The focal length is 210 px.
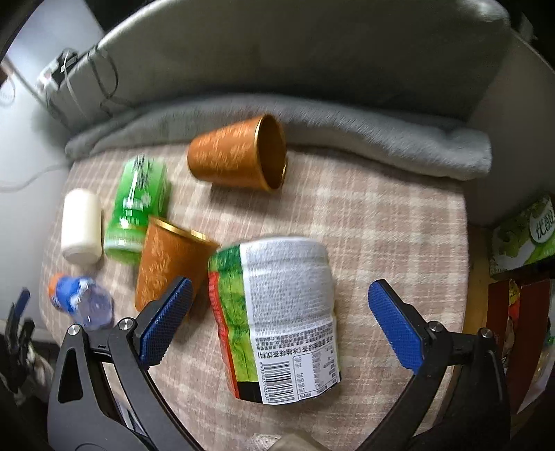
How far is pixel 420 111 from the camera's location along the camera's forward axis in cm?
18.1

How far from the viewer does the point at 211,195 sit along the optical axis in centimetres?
23.7

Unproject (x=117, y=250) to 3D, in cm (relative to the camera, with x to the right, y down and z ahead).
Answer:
(-16.4, 3.2, 17.1)

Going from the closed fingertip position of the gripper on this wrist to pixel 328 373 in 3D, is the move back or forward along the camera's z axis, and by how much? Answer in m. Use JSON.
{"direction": "back", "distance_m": 0.024}

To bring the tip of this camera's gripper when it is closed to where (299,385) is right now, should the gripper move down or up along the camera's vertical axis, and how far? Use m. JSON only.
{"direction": "down", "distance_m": 0.059}

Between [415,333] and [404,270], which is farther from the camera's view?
[404,270]

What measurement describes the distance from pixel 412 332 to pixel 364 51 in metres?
0.218

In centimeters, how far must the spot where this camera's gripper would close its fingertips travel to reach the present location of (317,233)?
8.4

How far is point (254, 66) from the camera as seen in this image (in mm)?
189

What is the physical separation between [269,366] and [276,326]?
2.5 cm

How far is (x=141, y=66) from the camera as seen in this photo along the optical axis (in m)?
0.187

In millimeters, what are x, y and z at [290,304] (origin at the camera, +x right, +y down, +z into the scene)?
(7, 47, 111)

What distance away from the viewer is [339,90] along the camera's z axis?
19.7cm

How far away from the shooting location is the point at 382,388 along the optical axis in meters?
0.135

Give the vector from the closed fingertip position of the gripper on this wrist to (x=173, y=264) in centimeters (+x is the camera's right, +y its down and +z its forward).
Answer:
(-8.5, 0.0, 2.5)

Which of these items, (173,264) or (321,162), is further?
(321,162)

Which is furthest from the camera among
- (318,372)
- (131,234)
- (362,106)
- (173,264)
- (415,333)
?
(362,106)

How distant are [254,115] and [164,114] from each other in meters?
0.147

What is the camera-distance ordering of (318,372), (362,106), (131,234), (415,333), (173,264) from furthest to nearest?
(362,106) → (131,234) → (173,264) → (318,372) → (415,333)

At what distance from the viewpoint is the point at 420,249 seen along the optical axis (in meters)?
0.175

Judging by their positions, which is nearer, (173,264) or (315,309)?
(315,309)

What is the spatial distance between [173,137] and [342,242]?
0.865 feet

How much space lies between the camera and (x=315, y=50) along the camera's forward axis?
157 millimetres

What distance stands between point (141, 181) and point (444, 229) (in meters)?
0.332

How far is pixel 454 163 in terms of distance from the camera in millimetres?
155

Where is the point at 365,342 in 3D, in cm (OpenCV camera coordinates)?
(7.8, 11.1, 15.7)

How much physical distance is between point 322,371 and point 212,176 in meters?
0.186
